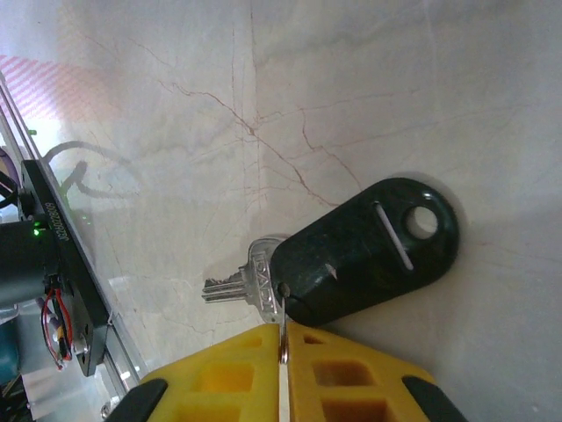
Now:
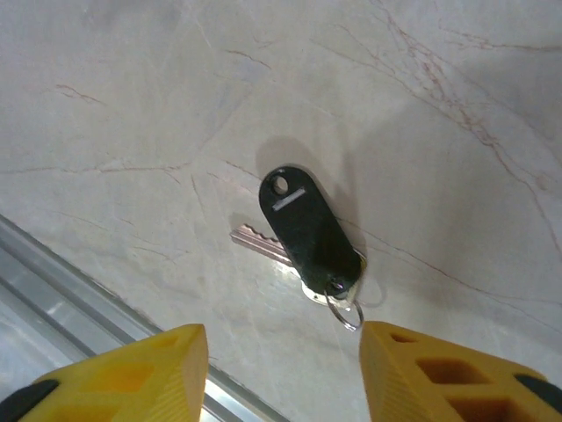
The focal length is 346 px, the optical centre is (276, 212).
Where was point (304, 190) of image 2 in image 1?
moved
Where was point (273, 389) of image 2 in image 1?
out of view
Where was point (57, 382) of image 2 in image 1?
on the gripper
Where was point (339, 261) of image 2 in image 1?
moved
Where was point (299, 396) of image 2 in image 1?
out of view
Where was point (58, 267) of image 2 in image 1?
out of view
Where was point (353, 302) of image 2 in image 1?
moved
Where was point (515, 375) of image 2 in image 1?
on the gripper
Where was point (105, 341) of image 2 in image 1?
out of view
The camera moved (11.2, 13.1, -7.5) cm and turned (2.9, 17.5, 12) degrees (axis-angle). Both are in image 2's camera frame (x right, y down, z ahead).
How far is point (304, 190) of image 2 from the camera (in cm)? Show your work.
In image 1: it moved, so can't triangulate
Estimated depth ≈ 11.6 cm
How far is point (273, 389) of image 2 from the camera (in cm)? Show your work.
In image 1: out of view, so can't triangulate
Estimated depth ≈ 14.6 cm
